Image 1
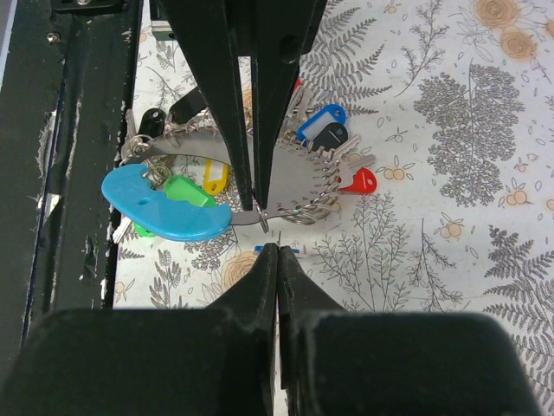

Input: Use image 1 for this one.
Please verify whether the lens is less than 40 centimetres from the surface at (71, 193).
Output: Yep.
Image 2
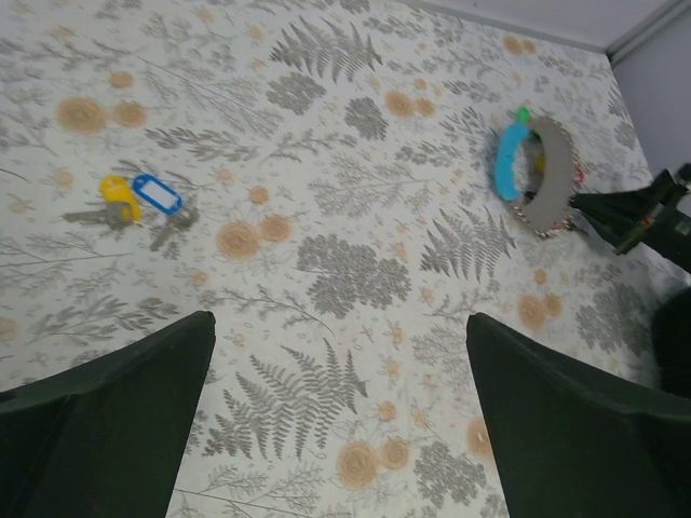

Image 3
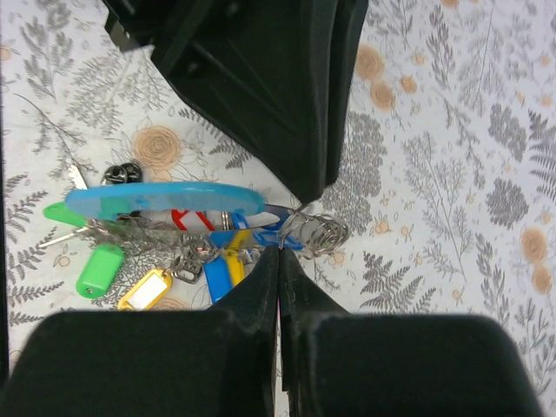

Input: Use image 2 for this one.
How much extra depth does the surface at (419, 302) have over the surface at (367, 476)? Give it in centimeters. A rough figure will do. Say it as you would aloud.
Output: Eight centimetres.
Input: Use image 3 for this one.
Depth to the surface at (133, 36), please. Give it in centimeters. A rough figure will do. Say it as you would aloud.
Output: Eleven centimetres.
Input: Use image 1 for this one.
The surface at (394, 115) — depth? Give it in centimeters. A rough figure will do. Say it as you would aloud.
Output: Twenty-nine centimetres.
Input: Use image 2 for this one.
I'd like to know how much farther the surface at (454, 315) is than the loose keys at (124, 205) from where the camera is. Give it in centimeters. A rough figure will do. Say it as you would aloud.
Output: Eleven centimetres.
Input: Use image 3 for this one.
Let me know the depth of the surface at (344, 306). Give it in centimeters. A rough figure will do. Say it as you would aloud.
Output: Thirty-two centimetres.
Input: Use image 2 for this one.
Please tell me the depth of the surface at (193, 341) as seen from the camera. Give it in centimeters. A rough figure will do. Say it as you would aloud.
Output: Thirteen centimetres.
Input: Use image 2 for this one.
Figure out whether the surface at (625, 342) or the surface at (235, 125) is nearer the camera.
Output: The surface at (235, 125).
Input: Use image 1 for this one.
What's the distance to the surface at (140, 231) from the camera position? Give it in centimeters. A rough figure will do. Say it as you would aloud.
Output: Twenty-seven centimetres.
